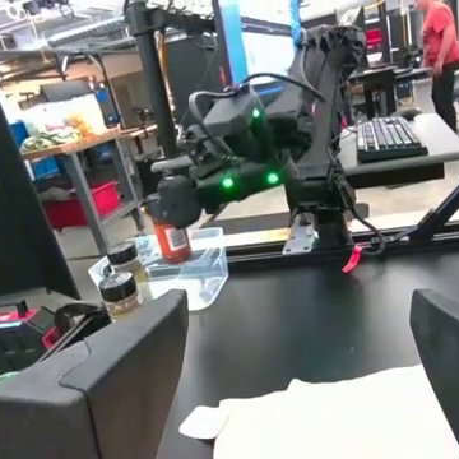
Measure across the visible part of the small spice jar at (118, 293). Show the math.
Real size ≈ 4.6 cm
Edge pixels: (103, 301), (137, 284)
Size in the image = √((137 - 103)² + (301 - 284)²) = 38 px
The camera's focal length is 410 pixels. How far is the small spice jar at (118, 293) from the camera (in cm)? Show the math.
Distance = focal length · real size / size in the image = 410 · 4.6 / 38 = 49.6 cm
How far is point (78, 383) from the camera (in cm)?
6.0
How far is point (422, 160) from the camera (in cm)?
94.1
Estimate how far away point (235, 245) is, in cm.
79.4
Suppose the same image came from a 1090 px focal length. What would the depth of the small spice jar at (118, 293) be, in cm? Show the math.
Distance = focal length · real size / size in the image = 1090 · 4.6 / 38 = 131.9 cm
